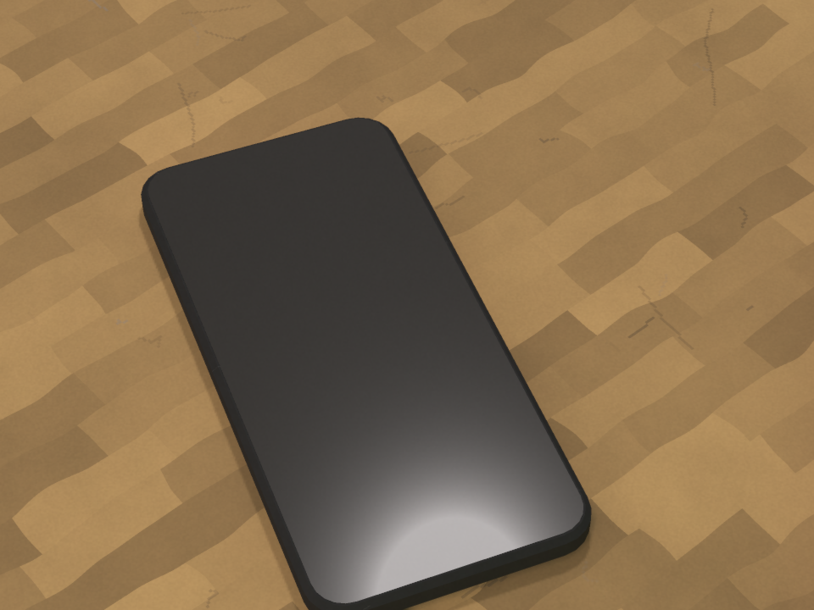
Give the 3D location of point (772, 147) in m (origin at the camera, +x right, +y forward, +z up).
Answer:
(0.101, 0.559, 0.043)

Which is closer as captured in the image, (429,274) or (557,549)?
(557,549)

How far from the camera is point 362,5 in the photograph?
0.594 m

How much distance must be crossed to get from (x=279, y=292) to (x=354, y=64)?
0.094 meters

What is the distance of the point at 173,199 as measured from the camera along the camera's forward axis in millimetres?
533

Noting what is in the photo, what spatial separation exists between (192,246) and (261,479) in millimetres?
75

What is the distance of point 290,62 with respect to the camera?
0.578 metres

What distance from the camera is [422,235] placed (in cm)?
52.6

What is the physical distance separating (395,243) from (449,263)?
16 mm

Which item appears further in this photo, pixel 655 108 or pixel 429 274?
pixel 655 108

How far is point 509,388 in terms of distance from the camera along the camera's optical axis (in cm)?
49.5

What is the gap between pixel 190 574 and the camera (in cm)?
47.0

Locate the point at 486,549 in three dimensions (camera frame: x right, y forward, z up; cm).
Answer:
(1.8, 46.5, -5.6)

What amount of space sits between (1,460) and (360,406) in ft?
0.288

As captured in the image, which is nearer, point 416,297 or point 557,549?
point 557,549

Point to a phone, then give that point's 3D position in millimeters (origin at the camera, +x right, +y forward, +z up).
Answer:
[361, 370], at (-11, 498, -16)

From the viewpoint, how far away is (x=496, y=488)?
0.476 m

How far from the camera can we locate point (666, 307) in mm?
522
